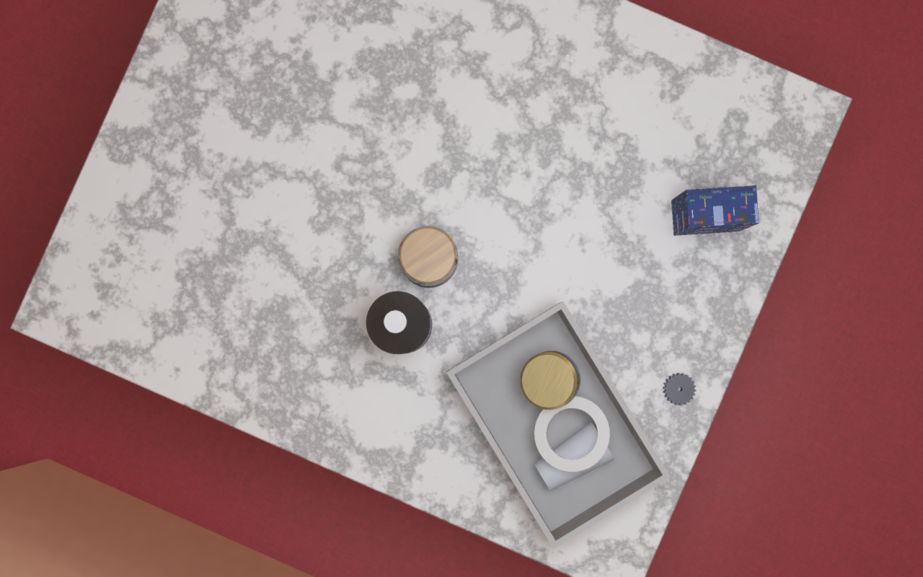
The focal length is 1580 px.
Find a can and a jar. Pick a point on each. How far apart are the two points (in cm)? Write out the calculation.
Can: at (550, 380), depth ≈ 230.8 cm
Jar: at (427, 257), depth ≈ 233.2 cm
Difference in the image plane ≈ 25.4 cm
Depth difference = 233.2 − 230.8 = 2.4 cm
Distance = √(difference in the image plane² + depth difference²) = √(25.4² + 2.4²) = 25.5 cm
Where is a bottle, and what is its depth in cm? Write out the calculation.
Location: (399, 323)
Edge pixels: (366, 322), (431, 322)
Apparent size = 431 − 366 = 65 px
True size ≈ 9.0 cm
Depth = focal length × true size ÷ apparent size = 1580 × 9.0 ÷ 65 = 218.8 cm
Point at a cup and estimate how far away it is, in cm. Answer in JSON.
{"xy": [572, 451], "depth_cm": 236.2}
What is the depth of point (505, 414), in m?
2.424
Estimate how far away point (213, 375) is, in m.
2.430
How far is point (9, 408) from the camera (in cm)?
311.7
